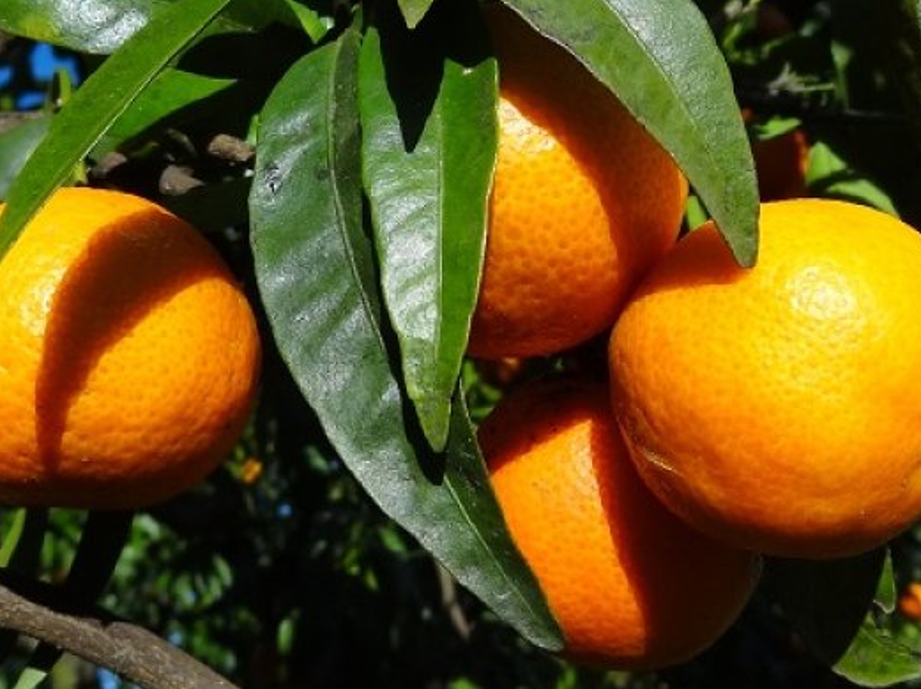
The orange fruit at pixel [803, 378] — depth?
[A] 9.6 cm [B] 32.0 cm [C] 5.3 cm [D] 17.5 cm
[B] 32.0 cm
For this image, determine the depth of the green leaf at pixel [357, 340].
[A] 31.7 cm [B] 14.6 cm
[A] 31.7 cm
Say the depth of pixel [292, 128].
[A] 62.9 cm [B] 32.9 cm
[B] 32.9 cm
